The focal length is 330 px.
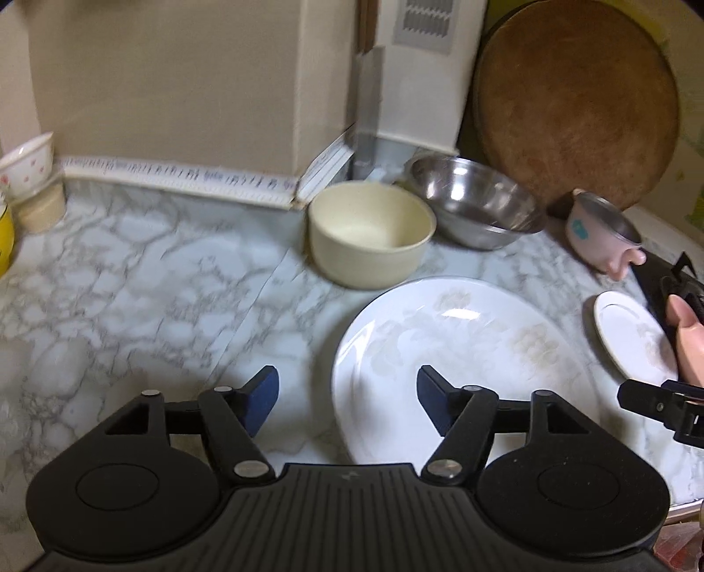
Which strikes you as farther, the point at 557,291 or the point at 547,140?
the point at 547,140

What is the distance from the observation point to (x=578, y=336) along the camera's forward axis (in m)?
0.29

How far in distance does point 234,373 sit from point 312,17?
28.2 cm

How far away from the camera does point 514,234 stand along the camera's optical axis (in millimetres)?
314

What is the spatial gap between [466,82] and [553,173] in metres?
0.19

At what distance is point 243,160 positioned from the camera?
0.28 meters

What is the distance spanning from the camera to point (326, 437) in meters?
0.20

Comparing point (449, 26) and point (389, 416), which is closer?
point (389, 416)

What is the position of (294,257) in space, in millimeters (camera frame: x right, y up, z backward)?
(-53, 35, -317)

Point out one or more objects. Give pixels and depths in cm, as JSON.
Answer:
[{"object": "pink mug", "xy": [603, 237], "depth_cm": 33.3}, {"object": "big plate", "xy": [462, 351], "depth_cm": 24.7}, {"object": "cream bowl", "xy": [371, 232], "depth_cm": 34.8}, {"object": "round wooden board", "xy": [576, 106], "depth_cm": 32.7}, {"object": "shiny steel bowl", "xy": [475, 210], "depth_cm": 42.3}, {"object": "desk", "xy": [132, 281], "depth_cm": 27.5}]

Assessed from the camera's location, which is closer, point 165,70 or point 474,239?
point 165,70

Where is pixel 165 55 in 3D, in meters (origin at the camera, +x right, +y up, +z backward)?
(-0.170, 0.221, -0.211)

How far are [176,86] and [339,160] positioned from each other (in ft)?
0.67

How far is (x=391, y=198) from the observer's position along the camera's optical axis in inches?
12.78

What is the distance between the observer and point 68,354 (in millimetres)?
206

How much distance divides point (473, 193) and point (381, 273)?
0.805 ft

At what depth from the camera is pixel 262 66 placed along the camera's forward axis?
0.21m

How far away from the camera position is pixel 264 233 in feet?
1.04
